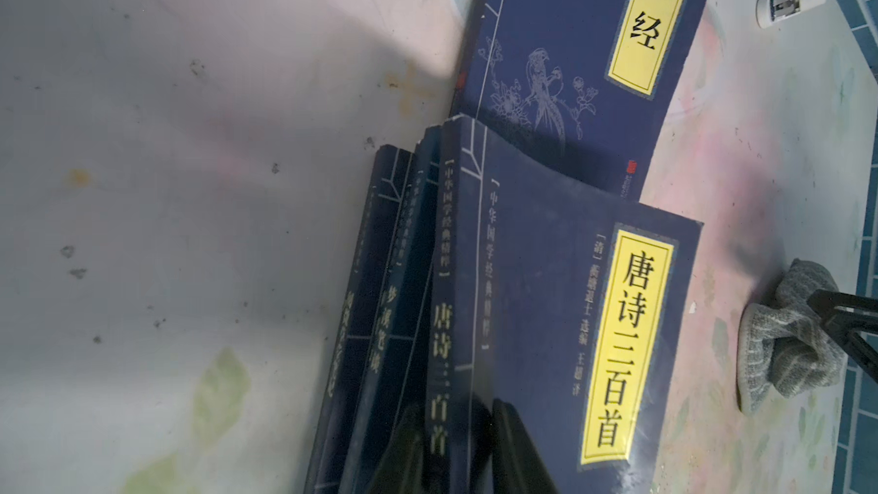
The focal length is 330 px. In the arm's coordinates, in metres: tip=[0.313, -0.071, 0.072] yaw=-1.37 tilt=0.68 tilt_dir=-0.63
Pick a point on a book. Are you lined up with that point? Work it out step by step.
Book: at (564, 266)
Where the gripper would land if lowered vertically: (458, 406)
Error right in the picture: about 0.046 m
Error up in the picture: about 0.035 m
Picture right, in the arm's axes = (cos(yaw), sin(yaw)) = (cos(-1.37), sin(-1.37)) = (0.199, -0.980)
Picture up, in the arm's axes = (-sin(yaw), cos(yaw)) = (0.980, 0.199)
Move = error right * picture right + error up * picture up = 0.046 * (0.199, -0.980) + 0.035 * (0.980, 0.199) = (0.043, -0.038) m
Target = tip + move = (0.313, -0.071) + (0.043, -0.038) = (0.356, -0.109) m
Distance to move = sqrt(0.043^2 + (-0.038)^2) = 0.057 m
Lined up (within 0.02 m)? 0.057 >= 0.02, so no
